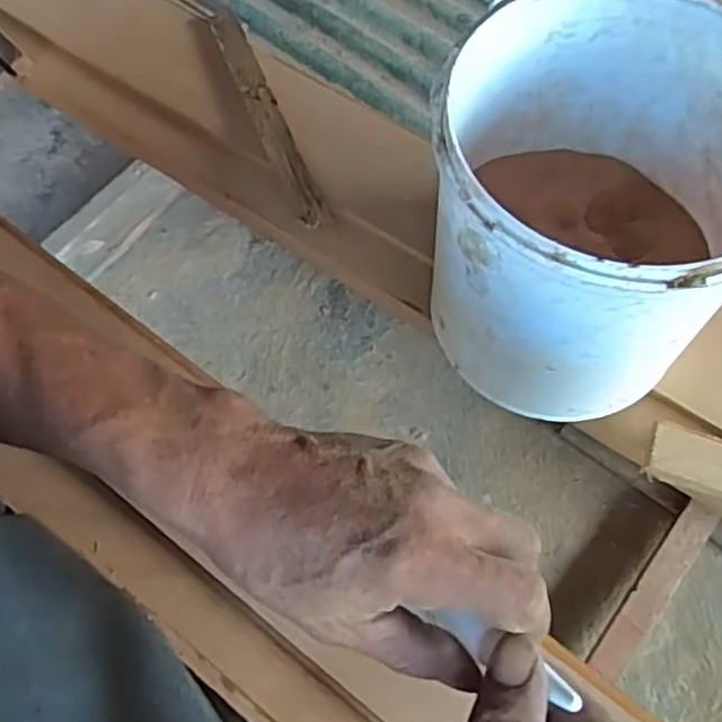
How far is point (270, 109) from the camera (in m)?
0.54
